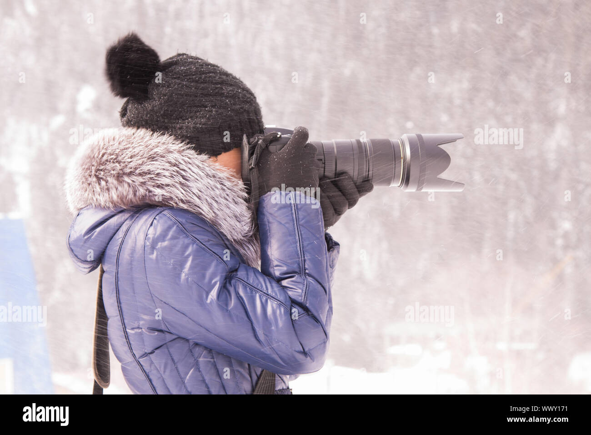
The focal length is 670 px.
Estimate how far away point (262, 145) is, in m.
1.06
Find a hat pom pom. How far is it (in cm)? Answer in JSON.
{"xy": [131, 66], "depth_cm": 104.3}
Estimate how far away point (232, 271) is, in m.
0.98
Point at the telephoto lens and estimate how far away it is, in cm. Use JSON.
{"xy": [384, 159], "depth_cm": 121.0}
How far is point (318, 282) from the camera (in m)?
1.00
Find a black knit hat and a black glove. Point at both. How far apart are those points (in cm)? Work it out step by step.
Black knit hat: pixel (182, 96), depth ≈ 104.1 cm
Black glove: pixel (289, 164), depth ≈ 104.5 cm
Gap in the image plane ≈ 19.8 cm
Depth gap = 104.5 − 104.1 = 0.4 cm
Total distance = √(gap in the image plane² + depth gap²) = √(19.8² + 0.4²) = 19.8 cm
